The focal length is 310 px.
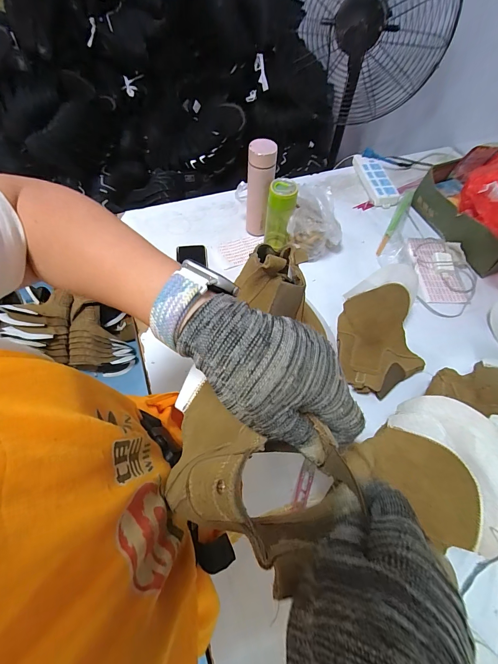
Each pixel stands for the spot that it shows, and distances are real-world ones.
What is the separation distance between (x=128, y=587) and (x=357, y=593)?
14.1 centimetres

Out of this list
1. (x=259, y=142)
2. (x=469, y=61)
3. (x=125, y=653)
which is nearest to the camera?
(x=125, y=653)

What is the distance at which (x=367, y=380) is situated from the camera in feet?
2.03

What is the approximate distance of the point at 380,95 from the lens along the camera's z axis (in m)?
1.20

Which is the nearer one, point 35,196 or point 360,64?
point 35,196

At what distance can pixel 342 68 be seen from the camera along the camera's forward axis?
1123 millimetres

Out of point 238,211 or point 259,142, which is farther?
point 238,211

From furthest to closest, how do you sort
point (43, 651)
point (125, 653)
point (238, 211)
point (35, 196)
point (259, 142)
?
point (238, 211), point (259, 142), point (35, 196), point (125, 653), point (43, 651)

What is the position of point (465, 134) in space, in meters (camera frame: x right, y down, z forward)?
(0.984, -0.898, 1.388)

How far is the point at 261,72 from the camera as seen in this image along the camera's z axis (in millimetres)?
1562

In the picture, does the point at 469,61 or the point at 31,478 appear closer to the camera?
the point at 31,478

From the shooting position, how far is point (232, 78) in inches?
62.09

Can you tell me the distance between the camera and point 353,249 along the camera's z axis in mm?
869

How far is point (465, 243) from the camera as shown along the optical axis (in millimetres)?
816

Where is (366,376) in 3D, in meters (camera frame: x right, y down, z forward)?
(0.239, 0.092, 0.623)

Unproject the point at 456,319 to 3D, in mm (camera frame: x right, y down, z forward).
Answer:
(517, -32, 759)

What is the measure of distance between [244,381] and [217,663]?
19.43 inches

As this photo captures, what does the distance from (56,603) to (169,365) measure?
51.5cm

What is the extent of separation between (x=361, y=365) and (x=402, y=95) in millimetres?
1179

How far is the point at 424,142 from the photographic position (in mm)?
1464

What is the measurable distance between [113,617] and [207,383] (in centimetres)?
21.6

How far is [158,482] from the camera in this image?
0.909 ft
